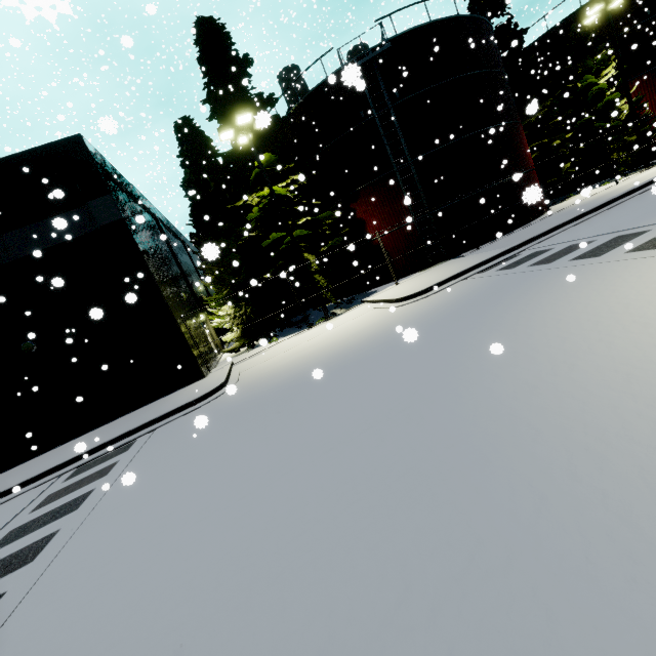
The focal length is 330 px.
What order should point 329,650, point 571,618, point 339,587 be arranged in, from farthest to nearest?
point 339,587 > point 329,650 > point 571,618

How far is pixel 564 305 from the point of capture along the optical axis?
6.15 m

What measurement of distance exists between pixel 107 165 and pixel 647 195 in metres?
23.0

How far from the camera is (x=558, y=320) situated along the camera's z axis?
18.6 ft

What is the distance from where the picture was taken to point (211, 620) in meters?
2.86

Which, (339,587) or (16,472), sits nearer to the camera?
(339,587)

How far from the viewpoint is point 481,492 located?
2932 mm

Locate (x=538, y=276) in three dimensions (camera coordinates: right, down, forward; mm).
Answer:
(5629, -1383, 8766)

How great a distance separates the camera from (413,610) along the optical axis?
7.39ft

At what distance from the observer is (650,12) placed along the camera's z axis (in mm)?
22516

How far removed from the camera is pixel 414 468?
3.60 meters

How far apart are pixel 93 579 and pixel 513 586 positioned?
4882 millimetres

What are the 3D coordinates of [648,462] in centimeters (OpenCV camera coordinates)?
(248, 104, 254)

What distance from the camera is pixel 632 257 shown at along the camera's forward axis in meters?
7.12

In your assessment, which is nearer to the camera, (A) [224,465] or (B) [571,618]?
(B) [571,618]

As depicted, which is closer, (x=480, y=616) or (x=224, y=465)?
(x=480, y=616)

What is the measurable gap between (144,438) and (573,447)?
1087cm

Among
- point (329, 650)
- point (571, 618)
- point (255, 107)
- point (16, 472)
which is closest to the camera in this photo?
point (571, 618)

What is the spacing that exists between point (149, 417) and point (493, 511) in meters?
11.6

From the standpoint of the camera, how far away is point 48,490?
29.6 feet

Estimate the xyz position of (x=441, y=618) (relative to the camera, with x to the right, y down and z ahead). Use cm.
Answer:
(74, 189, 213)

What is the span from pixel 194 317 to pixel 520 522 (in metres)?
19.7

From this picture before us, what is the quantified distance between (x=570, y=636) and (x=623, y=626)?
0.27 metres
